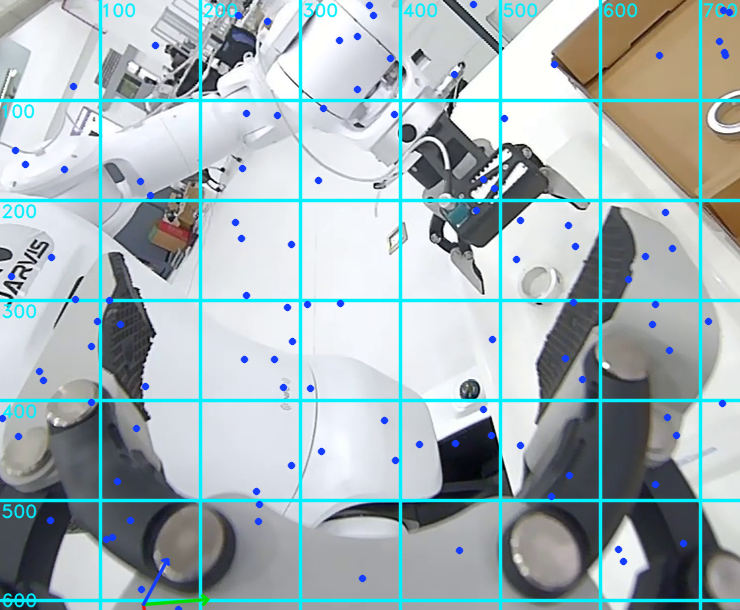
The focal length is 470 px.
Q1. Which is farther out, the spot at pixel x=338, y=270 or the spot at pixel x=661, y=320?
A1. the spot at pixel x=338, y=270

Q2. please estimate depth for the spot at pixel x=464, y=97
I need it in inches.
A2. around 33.4 inches

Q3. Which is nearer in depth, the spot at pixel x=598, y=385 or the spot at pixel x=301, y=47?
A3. the spot at pixel x=598, y=385

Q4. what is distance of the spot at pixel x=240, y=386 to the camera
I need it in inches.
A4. around 19.7 inches

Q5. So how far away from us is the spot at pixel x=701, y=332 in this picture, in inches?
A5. around 3.0 inches

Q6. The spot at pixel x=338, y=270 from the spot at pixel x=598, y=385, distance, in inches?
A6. around 105.6 inches

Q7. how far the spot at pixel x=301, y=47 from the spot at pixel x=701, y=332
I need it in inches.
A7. around 13.6 inches

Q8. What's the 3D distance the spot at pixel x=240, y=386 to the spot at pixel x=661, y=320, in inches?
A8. around 18.4 inches

